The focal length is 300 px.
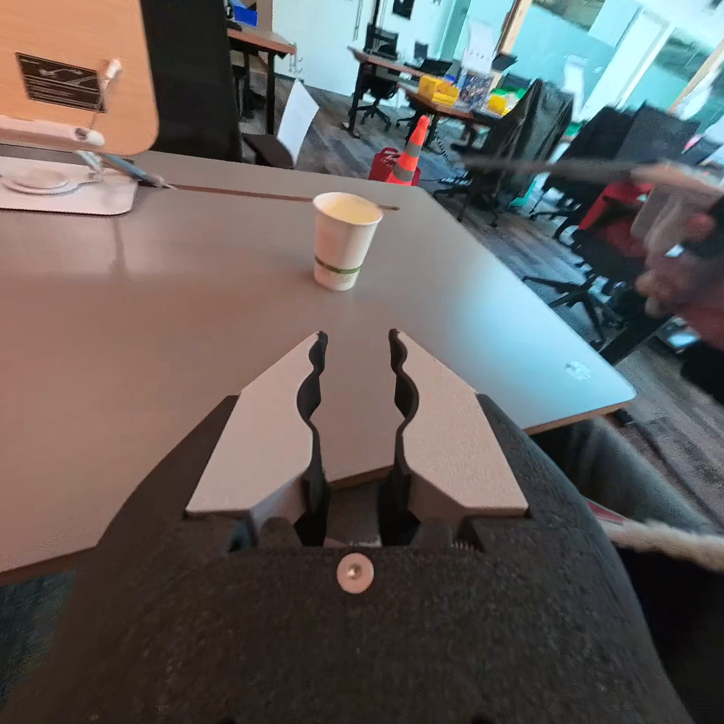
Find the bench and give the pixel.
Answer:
(157, 313)

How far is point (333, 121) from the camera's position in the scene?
4271mm

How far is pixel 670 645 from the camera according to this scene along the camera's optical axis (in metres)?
0.268

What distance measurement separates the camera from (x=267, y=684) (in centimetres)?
3.9

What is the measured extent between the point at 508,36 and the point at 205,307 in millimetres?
6628

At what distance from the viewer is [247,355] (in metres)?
0.340

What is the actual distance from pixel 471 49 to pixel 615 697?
3.786 m

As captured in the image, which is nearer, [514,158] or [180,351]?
[180,351]

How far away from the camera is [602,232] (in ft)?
5.086

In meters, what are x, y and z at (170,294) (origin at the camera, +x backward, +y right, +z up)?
(-0.375, -0.236, 0.084)

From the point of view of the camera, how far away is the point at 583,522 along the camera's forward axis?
6.1 centimetres

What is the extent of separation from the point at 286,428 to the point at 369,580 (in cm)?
4.2

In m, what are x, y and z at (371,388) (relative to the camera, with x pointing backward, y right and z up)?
(-0.350, 0.011, -0.031)

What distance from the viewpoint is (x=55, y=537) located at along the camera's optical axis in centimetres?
20.2

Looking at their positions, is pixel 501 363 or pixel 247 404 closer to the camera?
pixel 247 404

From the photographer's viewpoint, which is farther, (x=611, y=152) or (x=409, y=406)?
(x=611, y=152)

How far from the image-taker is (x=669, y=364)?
191.8cm

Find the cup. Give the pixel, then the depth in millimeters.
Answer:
(341, 243), 397 millimeters

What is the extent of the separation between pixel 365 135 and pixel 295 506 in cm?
504.4
